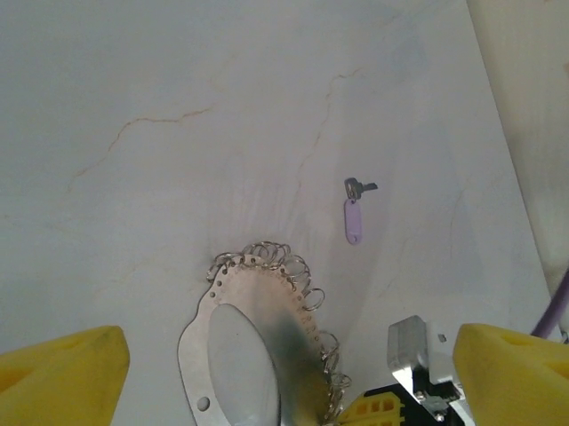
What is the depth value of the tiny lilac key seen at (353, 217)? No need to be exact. I'd estimate 373 mm.
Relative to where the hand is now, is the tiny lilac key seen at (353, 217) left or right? From what I can see, right.
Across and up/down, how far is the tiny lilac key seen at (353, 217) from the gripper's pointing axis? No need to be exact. The gripper should go 69 mm to the right and 95 mm down.
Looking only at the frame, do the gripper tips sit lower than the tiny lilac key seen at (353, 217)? Yes.
